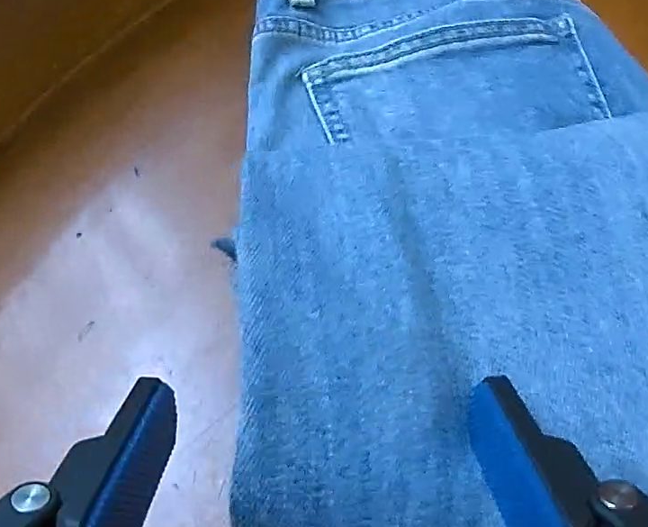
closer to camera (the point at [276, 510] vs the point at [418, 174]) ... the point at [276, 510]
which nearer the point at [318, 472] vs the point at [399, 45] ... the point at [318, 472]
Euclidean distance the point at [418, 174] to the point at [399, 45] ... 0.08 meters
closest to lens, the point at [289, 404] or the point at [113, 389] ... the point at [289, 404]
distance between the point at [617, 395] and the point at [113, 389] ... 0.14 meters
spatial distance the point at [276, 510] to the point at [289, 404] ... 0.02 meters
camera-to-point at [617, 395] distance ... 0.11 meters
